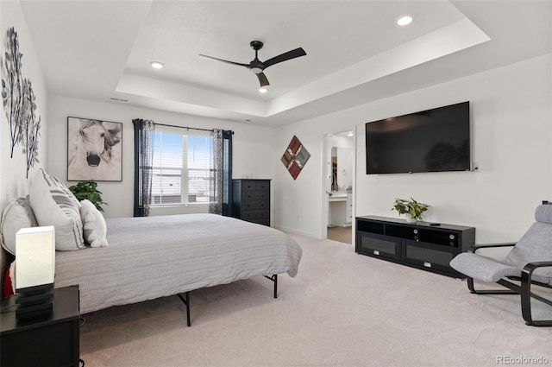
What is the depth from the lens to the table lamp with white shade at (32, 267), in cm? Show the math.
Edge pixels: (35, 227), (35, 318)
Real size parallel to the image plane ~ 38.3 cm
Size in the image = 318 - 227 = 91 px
Focal length ~ 290 px
Distance = focal length * real size / size in the image = 290 * 38.3 / 91 = 122.1 cm
